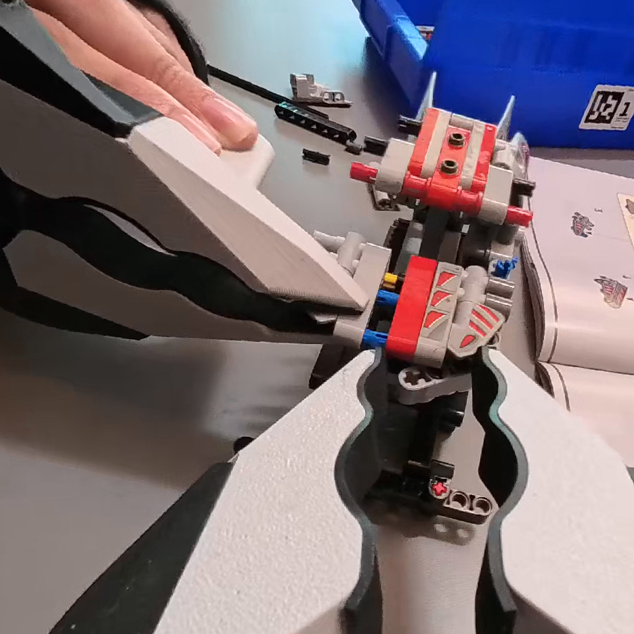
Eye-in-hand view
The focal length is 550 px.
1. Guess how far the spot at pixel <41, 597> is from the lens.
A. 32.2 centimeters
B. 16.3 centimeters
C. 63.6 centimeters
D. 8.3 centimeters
B
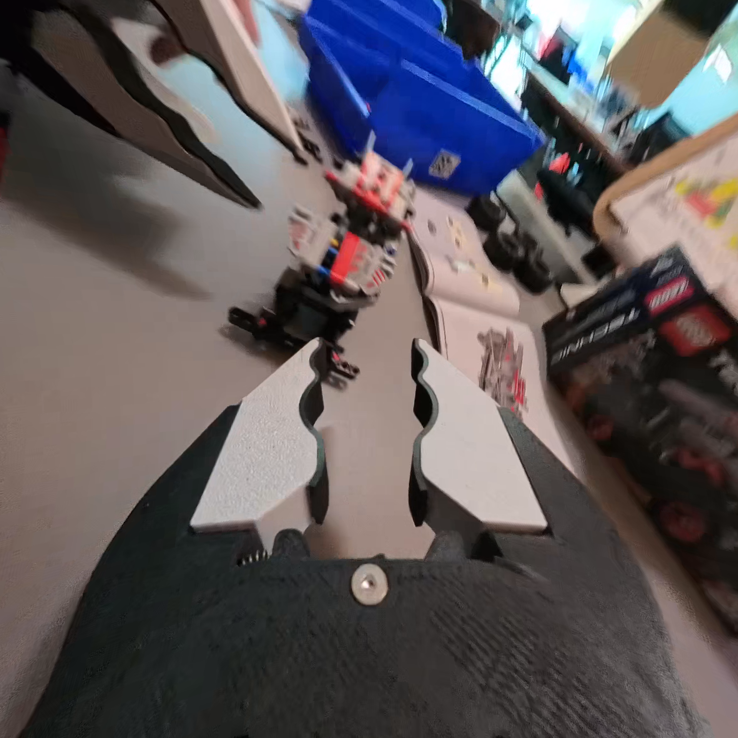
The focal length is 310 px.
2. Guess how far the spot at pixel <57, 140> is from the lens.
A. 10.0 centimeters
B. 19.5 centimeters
B
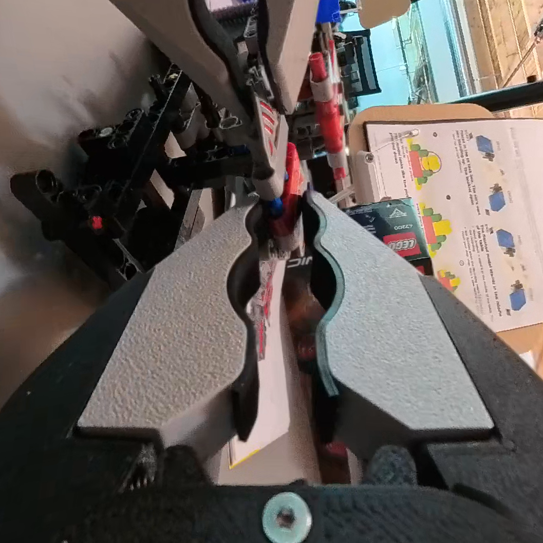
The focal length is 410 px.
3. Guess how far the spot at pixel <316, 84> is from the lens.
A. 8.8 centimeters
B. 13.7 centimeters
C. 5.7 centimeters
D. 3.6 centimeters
B
